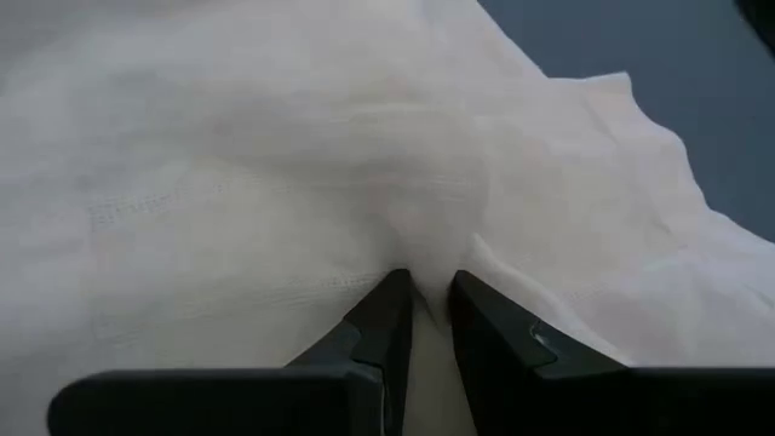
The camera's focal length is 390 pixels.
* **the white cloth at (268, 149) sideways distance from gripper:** left: 4.4 cm
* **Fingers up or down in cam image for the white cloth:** up
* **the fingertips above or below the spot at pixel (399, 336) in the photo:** above
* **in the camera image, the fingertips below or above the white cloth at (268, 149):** below
